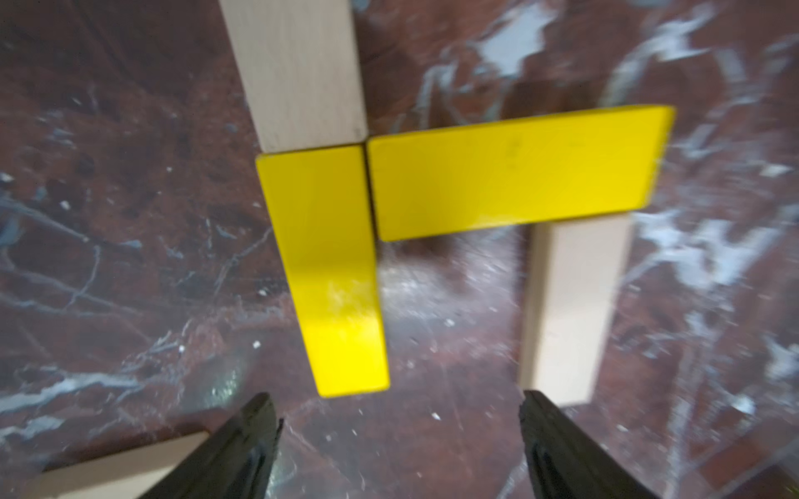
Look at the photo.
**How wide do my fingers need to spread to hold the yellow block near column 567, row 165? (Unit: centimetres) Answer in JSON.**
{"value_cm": 3.1}

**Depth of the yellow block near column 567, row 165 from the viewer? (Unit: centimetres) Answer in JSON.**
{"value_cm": 8.6}

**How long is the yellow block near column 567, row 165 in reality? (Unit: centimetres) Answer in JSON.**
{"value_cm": 9.1}

